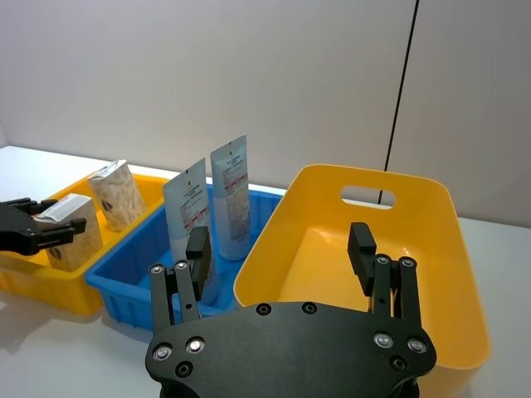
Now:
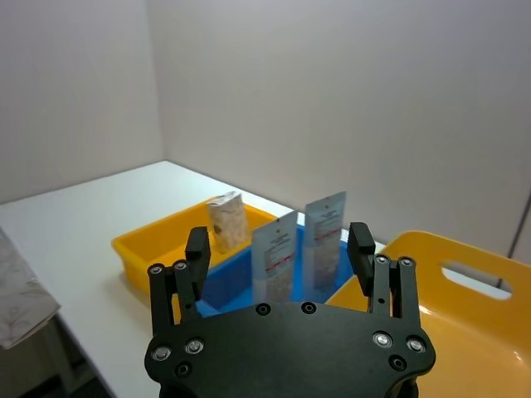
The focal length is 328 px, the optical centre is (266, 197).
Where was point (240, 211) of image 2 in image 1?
[129, 181]
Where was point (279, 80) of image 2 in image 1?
[141, 28]
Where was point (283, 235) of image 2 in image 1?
[195, 187]
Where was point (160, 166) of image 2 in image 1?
[4, 153]
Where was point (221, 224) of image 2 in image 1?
[110, 199]
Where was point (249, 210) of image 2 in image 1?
[137, 178]
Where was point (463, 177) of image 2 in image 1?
[340, 112]
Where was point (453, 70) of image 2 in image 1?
[320, 7]
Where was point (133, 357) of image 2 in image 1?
[35, 377]
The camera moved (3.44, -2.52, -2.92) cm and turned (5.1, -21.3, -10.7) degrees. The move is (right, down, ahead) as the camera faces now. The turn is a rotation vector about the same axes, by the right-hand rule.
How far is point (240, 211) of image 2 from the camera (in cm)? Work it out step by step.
Same point in image 1: (129, 181)
Lens distortion: small
Without the rotation = (129, 181) rotated by (-5.1, 21.3, 10.7) degrees = (260, 198)
Shift in x = 260 - 240 = 20 px
Pixels from centre = 260 - 266 = -6 px
Depth = (focal length * move right - pixels from centre * move ahead) / shift = (328 * 3.44 - (-6) * (-2.92)) / 20 = (1128.32 - 17.52) / 20 = 1110.8 / 20 = 55.5 cm
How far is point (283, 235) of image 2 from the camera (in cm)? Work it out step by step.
Same point in image 1: (195, 187)
Lens distortion: small
Without the rotation = (195, 187) rotated by (-5.1, 21.3, 10.7) degrees = (318, 215)
Shift in x = 318 - 283 = 35 px
Pixels from centre = 318 - 266 = 52 px
Depth = (focal length * move right - pixels from centre * move ahead) / shift = (328 * 3.44 - 52 * (-2.92)) / 35 = (1128.32 - (-151.84)) / 35 = 1280.16 / 35 = 36.6 cm
